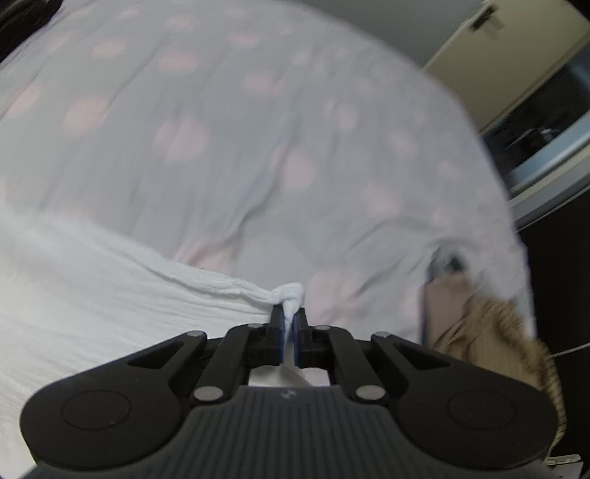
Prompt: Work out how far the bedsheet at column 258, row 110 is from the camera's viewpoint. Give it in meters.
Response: 0.368 meters.

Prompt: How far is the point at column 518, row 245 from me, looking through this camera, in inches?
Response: 23.1 inches.

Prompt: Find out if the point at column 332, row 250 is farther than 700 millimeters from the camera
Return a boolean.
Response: False

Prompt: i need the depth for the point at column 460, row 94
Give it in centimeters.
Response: 141.2 centimeters.

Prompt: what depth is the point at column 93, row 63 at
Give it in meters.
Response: 0.288 meters.

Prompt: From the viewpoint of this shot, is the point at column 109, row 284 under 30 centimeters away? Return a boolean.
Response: True

